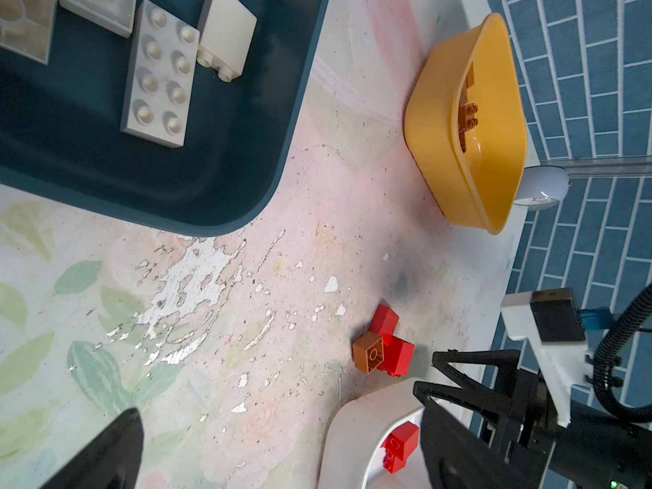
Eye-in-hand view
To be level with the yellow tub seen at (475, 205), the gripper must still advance 28.9 cm.
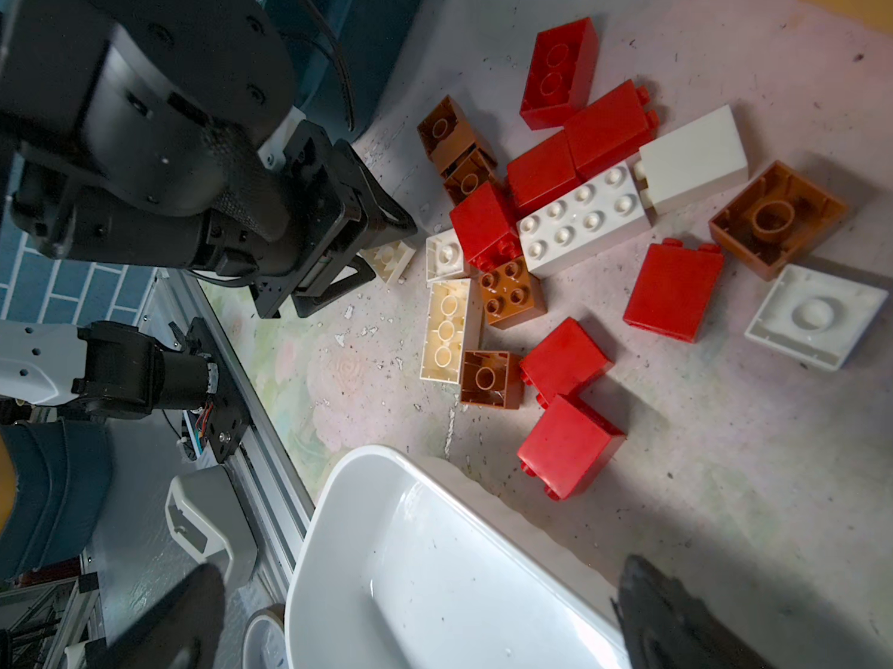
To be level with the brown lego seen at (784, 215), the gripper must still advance 11.5 cm.
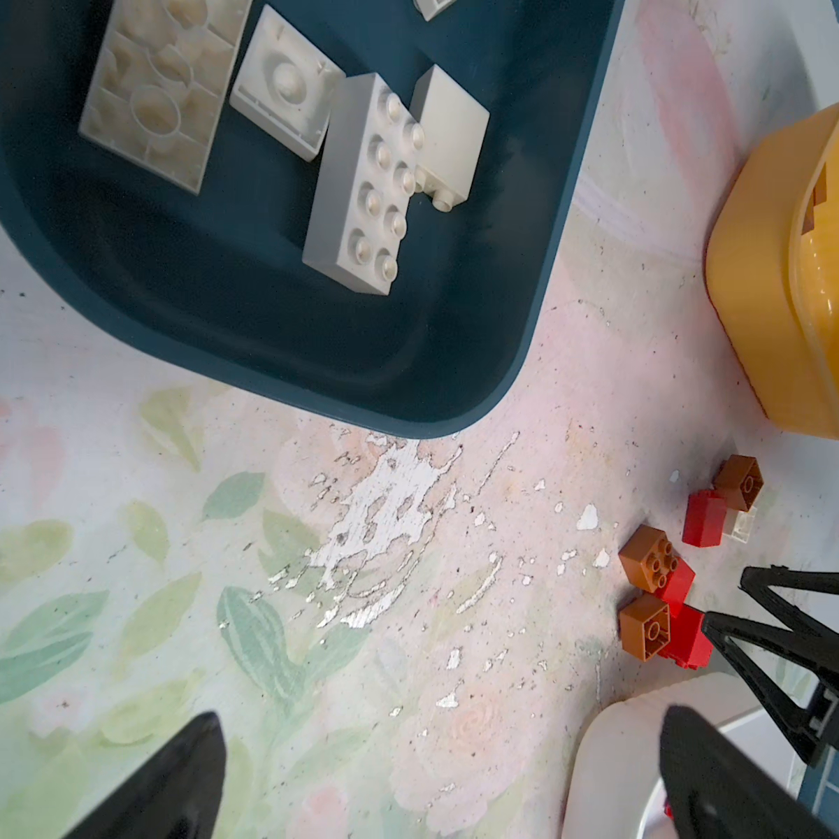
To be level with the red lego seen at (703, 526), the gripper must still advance 24.3 cm.
